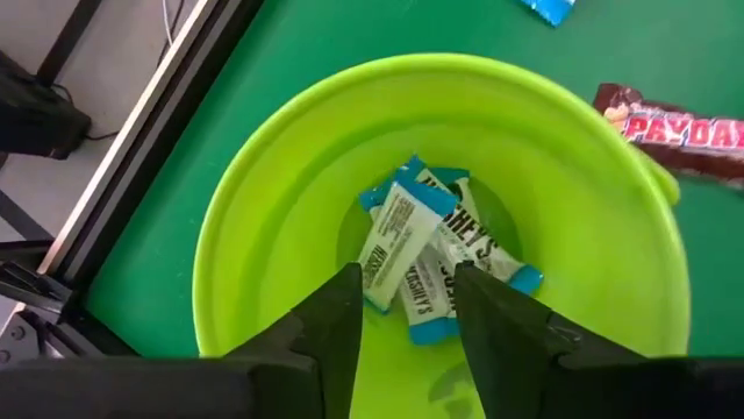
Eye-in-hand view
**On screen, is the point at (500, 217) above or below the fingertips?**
above

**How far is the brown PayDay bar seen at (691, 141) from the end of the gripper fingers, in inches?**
6.7 in

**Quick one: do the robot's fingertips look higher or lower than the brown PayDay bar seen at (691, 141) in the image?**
lower

